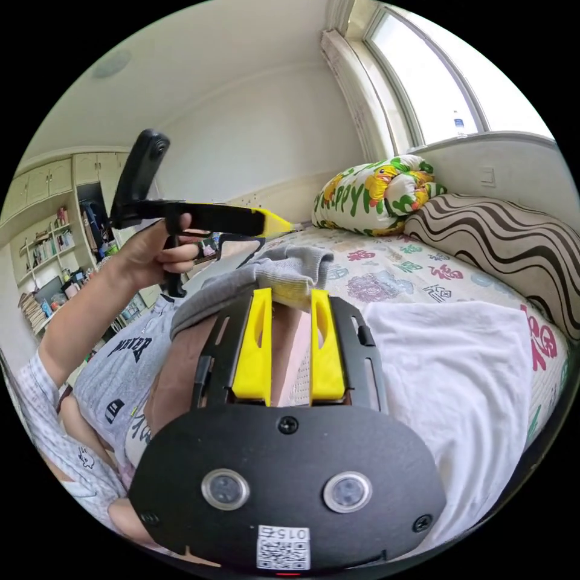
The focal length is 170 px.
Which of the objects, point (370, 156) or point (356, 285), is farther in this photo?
point (370, 156)

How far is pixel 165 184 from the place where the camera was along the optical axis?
197.2cm

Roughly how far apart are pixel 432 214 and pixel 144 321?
148.3 centimetres

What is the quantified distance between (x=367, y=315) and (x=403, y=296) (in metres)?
0.196

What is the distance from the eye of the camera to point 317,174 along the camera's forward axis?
6.063 ft

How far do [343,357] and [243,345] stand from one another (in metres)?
0.047

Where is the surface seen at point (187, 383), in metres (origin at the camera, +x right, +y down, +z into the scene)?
(-0.122, 0.105, 0.163)

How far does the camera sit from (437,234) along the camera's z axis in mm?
541

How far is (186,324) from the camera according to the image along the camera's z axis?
236 mm

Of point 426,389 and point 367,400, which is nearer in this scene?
point 367,400

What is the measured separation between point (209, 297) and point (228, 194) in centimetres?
243.4

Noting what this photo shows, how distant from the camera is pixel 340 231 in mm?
1283

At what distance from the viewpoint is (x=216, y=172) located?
75.44 inches

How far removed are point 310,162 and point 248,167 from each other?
2.681 feet

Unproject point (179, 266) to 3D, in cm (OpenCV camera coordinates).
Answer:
(-14.9, -3.7, 19.8)

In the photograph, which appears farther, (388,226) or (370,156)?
(370,156)

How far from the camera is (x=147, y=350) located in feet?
1.425

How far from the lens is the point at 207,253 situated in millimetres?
1972

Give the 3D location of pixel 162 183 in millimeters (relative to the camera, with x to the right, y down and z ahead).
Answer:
(-2092, -1792, 1963)

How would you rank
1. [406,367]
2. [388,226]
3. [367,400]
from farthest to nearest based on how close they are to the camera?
[388,226] > [406,367] > [367,400]

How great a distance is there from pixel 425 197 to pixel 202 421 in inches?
43.89

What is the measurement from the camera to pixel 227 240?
64.93 inches

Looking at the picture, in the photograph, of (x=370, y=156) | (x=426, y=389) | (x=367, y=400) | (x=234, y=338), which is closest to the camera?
(x=367, y=400)
